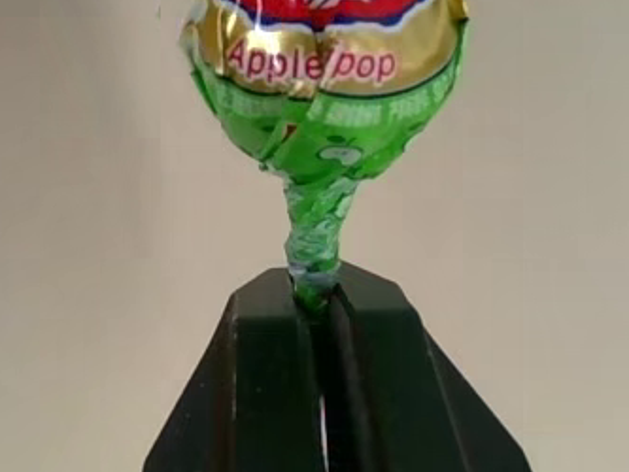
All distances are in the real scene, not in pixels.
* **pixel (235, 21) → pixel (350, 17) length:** 0.012 m
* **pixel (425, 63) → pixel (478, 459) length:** 0.039 m
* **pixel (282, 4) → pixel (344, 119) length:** 0.013 m
